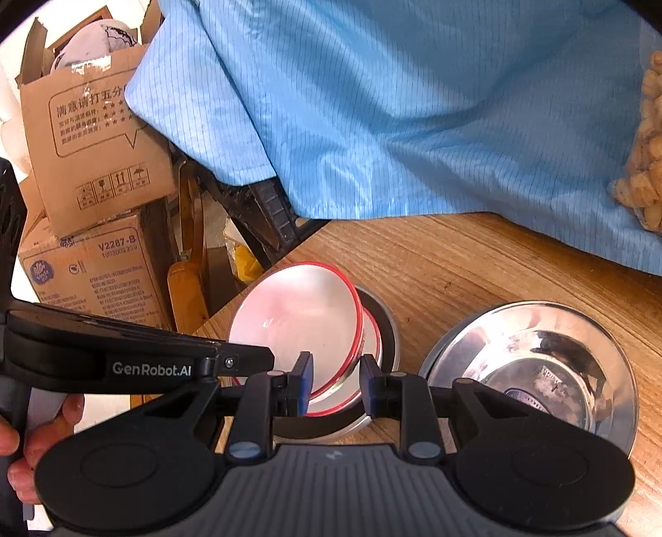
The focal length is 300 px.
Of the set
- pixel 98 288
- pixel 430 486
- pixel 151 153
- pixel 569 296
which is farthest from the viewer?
pixel 98 288

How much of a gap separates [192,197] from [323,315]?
588 mm

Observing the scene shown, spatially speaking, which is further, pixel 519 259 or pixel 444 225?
pixel 444 225

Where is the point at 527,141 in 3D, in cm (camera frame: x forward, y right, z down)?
(23.4, 18.6, -13.7)

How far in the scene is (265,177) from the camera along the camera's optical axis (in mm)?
288

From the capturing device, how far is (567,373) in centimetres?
16.5

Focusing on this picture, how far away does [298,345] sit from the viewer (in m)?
0.16

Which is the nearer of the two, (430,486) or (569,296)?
(430,486)

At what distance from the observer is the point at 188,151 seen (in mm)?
225

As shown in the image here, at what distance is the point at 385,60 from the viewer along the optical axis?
0.795 ft

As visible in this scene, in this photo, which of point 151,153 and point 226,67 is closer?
point 226,67

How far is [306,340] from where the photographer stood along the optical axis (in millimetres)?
161

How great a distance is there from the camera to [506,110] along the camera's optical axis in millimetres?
237

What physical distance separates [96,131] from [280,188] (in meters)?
0.23

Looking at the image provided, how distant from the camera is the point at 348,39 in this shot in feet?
0.72

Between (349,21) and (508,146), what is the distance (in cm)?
19.7

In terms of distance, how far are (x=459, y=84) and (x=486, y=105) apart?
0.04 m

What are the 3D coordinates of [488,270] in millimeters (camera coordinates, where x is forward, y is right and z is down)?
(255, 138, -11)

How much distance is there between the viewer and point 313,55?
0.23m

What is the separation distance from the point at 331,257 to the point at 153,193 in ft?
0.73

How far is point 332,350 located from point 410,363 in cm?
9.8

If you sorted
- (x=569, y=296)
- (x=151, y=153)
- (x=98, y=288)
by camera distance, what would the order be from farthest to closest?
1. (x=98, y=288)
2. (x=151, y=153)
3. (x=569, y=296)

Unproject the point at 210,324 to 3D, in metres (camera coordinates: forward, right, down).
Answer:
(0.309, -0.133, 0.046)
